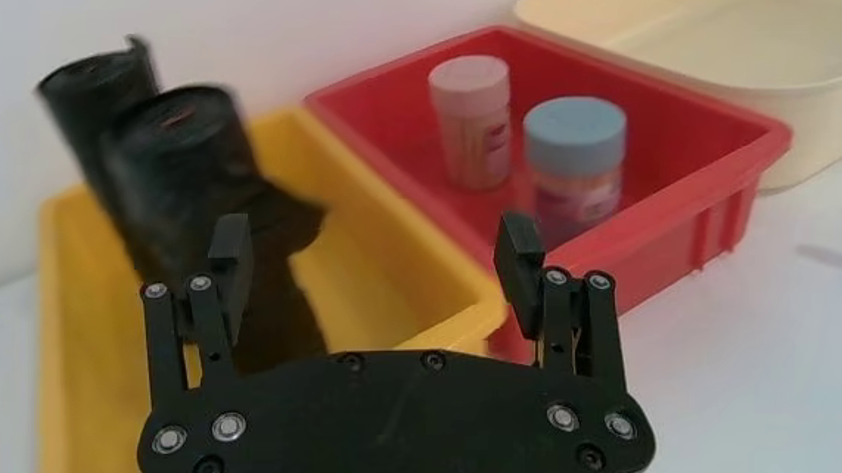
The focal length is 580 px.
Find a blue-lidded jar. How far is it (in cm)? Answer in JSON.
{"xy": [574, 134], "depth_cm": 29.3}
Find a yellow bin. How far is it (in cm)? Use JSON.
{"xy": [388, 282], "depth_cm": 34.4}
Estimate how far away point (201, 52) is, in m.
0.424
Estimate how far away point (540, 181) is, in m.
0.312
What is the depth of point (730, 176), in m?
0.270
